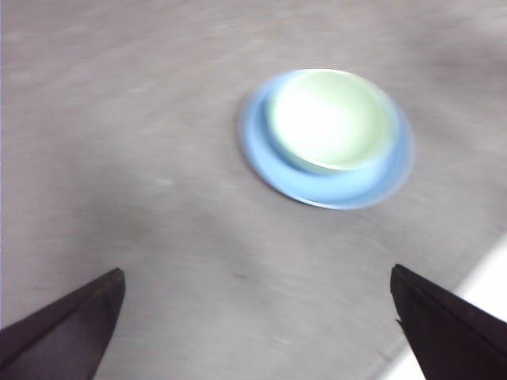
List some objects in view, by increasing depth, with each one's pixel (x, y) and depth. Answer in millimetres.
1. blue plate: [362, 187], 419 mm
2. light green bowl: [323, 119], 466 mm

